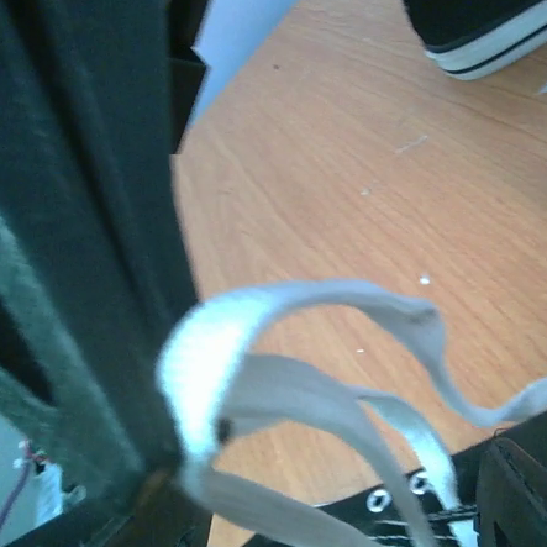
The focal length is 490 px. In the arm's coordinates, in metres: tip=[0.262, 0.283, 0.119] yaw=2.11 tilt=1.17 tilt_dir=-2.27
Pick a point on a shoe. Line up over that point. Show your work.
Shoe: at (473, 36)
Spot straight below the gripper: (349, 463)
Gap right in the picture ≈ 0.028 m
Gap up in the picture ≈ 0.247 m
Picture right, in the arm's axes = (cos(yaw), sin(yaw)) = (cos(2.11), sin(2.11)) = (-0.513, 0.858)
Picture up, in the arm's axes = (-sin(yaw), cos(yaw)) = (-0.858, -0.513)
Move = gap right × picture right + gap up × picture up = 0.028 × (-0.513, 0.858) + 0.247 × (-0.858, -0.513) = (-0.226, -0.103) m
New position = tip + move = (0.262, 0.283) + (-0.226, -0.103) = (0.036, 0.180) m
Length of the move = √((-0.226)² + (-0.103)²) = 0.248 m
Lined up already (within 0.02 m)? 0.248 ≥ 0.02, so no
